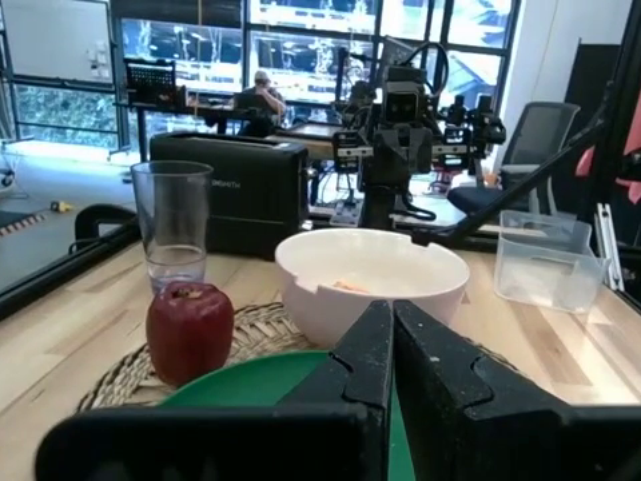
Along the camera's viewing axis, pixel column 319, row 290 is 344 mm out.
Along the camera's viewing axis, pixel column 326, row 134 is 2395 mm out.
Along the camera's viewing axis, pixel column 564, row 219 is 689 mm out.
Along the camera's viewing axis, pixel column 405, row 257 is 484 mm out.
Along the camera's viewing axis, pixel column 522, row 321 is 518 mm out.
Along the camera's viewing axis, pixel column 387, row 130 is 583 mm out.
